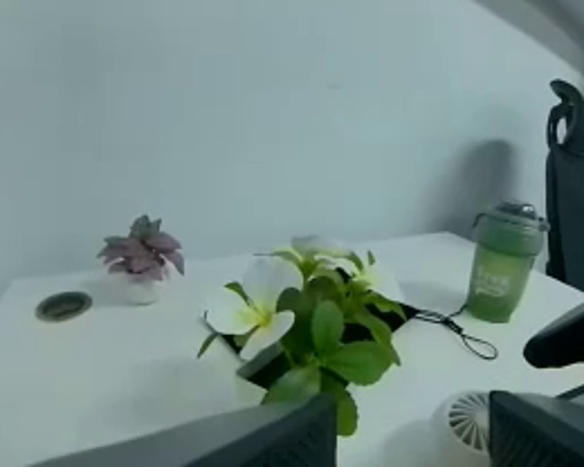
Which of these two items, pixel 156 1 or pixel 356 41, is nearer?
pixel 156 1

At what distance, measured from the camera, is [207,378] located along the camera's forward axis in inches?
11.77

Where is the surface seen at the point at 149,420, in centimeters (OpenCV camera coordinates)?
(-11.6, 14.0, 25.2)

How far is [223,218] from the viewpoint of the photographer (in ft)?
1.954

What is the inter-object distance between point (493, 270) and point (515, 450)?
1.085 ft

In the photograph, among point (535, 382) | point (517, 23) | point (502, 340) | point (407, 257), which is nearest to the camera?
point (535, 382)

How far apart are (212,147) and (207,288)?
0.226m

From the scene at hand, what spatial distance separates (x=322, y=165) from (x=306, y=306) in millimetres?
491

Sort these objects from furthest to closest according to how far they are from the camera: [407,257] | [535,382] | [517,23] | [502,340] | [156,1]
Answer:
[517,23], [407,257], [156,1], [502,340], [535,382]

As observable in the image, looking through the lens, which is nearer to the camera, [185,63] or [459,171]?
[185,63]

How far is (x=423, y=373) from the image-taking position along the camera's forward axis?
0.956ft

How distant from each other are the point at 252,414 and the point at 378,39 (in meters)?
0.673

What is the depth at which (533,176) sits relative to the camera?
0.929m

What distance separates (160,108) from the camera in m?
0.505

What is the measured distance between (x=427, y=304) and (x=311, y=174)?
330mm

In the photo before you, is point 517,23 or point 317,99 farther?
point 517,23

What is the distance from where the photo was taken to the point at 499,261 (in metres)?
0.338

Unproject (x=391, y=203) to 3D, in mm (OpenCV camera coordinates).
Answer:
(217, -68, 728)

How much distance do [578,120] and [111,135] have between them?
84.3 centimetres

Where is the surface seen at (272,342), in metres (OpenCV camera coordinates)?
(-0.010, 0.050, 0.158)

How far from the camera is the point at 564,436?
5.1 cm

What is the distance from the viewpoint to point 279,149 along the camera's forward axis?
0.593 m

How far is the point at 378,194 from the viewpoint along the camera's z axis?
0.704 meters
